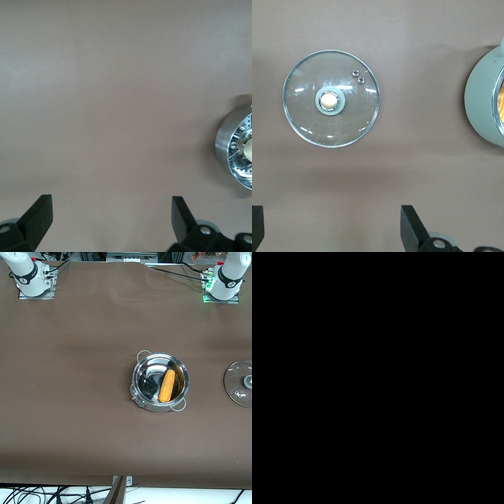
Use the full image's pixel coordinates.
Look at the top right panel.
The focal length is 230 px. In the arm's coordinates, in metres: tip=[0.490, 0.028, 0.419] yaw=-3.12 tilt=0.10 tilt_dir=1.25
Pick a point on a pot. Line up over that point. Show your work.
Pot: at (482, 105)
Where the gripper would land: (349, 116)
Error right in the image ≈ 0.280 m
Error up in the image ≈ 0.032 m
Image right, in the arm's axes = (cos(yaw), sin(yaw)) = (cos(-3.12), sin(-3.12)) = (-1.000, -0.022)
Image up, in the arm's axes = (-sin(yaw), cos(yaw)) = (0.022, -1.000)
Move = error right × image right + error up × image up = 0.280 × (-1.000, -0.022) + 0.032 × (0.022, -1.000) = (-0.279, -0.038) m
Target = tip + move = (0.490, 0.028) + (-0.279, -0.038) = (0.211, -0.010) m
Distance to move = √((-0.279)² + (-0.038)²) = 0.282 m
Already lined up (within 0.02 m)? 0.282 ≥ 0.02, so no
